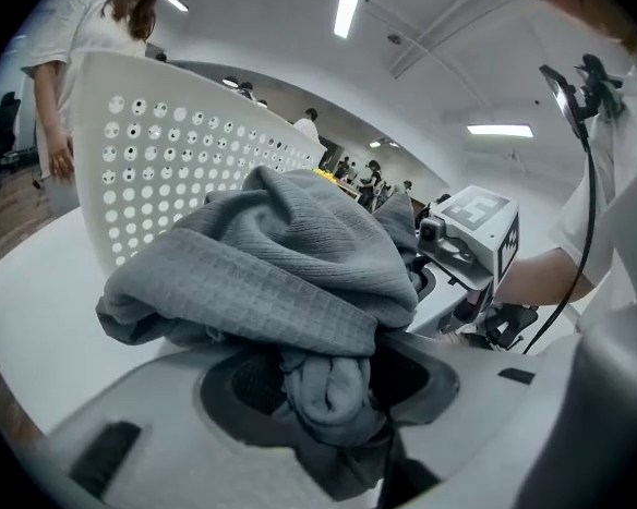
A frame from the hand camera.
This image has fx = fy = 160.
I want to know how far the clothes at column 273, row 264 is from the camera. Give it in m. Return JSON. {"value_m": 0.067}
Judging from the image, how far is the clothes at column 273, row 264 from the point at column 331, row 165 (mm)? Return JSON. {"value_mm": 5007}
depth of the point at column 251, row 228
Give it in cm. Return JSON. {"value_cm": 7.2}
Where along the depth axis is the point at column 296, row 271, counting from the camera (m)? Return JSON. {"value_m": 0.068}
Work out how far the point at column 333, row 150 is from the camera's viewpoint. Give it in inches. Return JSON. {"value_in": 160.7}
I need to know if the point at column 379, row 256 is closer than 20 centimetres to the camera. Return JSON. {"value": true}
